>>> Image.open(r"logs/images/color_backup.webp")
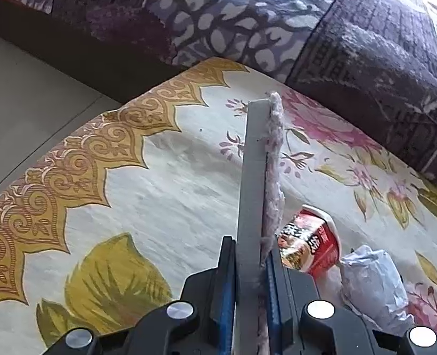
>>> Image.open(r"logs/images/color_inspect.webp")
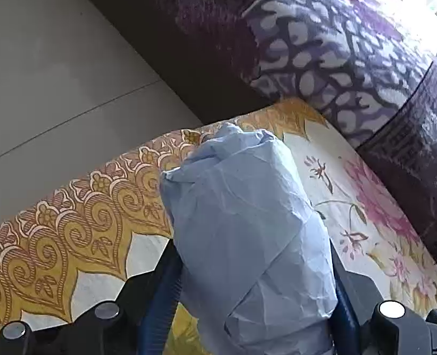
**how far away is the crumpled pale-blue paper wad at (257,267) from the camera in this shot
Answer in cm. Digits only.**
8.9

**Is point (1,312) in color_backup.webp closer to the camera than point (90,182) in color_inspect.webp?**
yes

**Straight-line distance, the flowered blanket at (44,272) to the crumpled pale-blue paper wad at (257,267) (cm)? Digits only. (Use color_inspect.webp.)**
21.9

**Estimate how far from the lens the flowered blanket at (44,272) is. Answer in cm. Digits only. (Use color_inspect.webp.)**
23.5

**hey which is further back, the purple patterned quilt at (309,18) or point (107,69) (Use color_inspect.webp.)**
point (107,69)

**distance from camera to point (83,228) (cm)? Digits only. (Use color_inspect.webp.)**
26.7

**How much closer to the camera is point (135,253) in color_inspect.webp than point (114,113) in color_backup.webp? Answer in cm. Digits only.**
10.5

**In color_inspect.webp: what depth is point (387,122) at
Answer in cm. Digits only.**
44.7

